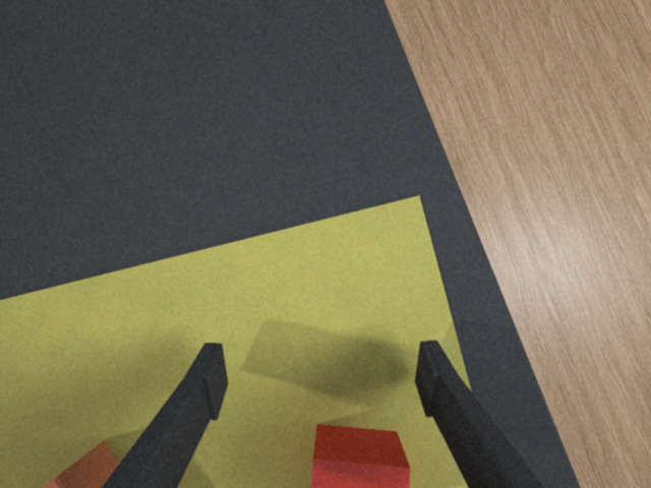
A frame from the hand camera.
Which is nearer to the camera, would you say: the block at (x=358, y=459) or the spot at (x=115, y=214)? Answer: the block at (x=358, y=459)
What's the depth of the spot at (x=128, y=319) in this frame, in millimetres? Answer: 163 mm
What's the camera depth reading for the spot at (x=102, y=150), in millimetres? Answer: 169 mm
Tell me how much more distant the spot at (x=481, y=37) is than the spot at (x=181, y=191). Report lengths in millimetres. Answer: 796 mm
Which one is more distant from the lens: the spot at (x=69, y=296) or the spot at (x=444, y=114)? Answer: the spot at (x=444, y=114)
